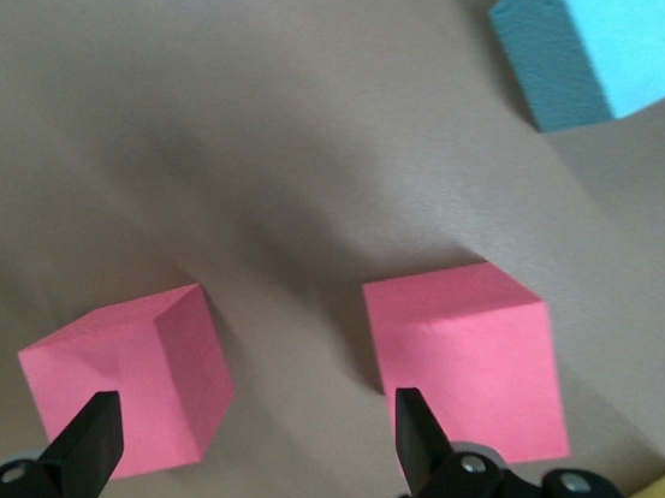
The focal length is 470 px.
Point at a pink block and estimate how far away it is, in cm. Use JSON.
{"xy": [462, 335], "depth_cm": 16.0}
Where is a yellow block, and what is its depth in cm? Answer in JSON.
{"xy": [652, 493], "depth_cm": 21.5}
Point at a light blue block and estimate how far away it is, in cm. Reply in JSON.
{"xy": [582, 24], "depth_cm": 14.7}
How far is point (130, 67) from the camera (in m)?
0.219
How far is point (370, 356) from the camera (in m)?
0.225
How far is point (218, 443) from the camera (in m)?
0.239
